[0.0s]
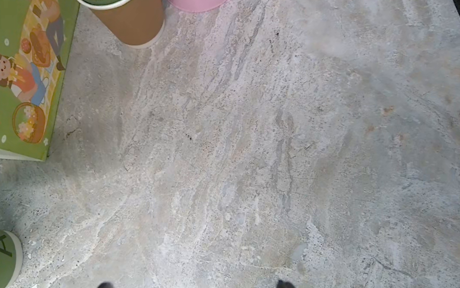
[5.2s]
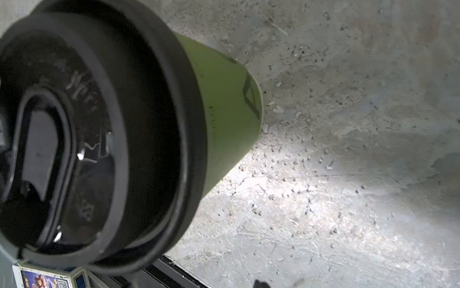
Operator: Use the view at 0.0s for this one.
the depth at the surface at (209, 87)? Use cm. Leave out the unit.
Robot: 33
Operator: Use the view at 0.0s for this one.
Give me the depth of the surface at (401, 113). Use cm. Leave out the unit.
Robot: 31
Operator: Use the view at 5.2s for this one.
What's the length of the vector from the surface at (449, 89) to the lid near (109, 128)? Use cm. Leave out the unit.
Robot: 15
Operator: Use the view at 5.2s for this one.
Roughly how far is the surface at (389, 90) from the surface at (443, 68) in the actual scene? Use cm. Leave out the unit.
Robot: 2
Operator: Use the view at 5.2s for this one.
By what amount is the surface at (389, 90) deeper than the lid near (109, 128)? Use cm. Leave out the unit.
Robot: 8
